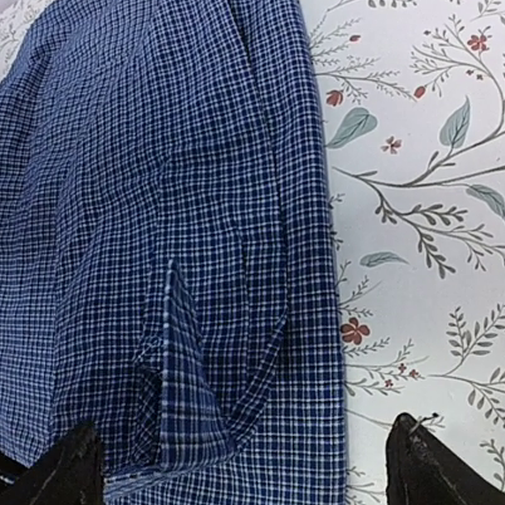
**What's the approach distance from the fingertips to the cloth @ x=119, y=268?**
0.172m

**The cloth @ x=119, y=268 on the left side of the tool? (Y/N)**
Y

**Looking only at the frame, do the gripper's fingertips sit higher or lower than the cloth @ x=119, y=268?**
lower

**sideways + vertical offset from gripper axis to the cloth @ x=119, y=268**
0.078m to the left / 0.056m down

